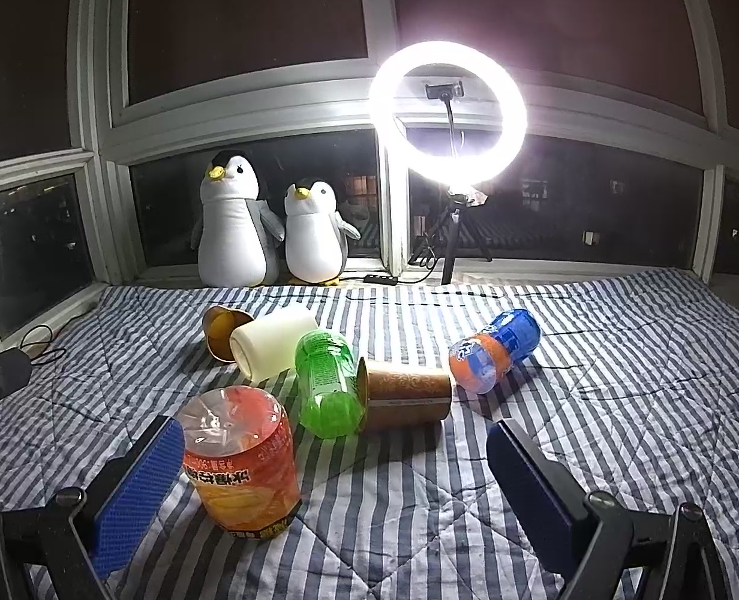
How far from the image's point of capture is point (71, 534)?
1.77 inches

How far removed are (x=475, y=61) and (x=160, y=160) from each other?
0.765m

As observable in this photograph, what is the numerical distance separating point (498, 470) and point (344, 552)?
0.194 meters

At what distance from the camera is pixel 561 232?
2.585 ft

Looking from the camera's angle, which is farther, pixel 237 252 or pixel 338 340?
pixel 237 252

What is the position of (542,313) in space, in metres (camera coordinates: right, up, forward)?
(0.296, -0.021, 0.582)

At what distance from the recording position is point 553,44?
23.38 inches

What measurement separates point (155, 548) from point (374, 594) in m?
0.177

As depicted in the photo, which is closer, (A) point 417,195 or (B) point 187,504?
(B) point 187,504

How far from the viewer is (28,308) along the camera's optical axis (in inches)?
22.76

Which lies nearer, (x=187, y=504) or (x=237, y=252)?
(x=187, y=504)

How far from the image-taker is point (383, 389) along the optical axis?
12.98 inches

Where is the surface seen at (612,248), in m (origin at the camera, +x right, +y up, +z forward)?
(0.621, 0.134, 0.786)

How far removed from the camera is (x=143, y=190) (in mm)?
820

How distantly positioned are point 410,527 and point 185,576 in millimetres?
180

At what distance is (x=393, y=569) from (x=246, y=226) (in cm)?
65.3

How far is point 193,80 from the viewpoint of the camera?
0.672m

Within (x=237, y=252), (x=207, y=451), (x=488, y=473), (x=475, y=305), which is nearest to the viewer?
(x=207, y=451)

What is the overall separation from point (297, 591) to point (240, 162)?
714mm

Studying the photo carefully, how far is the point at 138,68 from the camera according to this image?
0.653 metres

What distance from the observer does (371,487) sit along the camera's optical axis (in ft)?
0.950

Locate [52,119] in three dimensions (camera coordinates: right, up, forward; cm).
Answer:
(-76.6, 46.6, 57.7)

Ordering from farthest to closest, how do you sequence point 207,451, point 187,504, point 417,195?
point 417,195 > point 187,504 > point 207,451
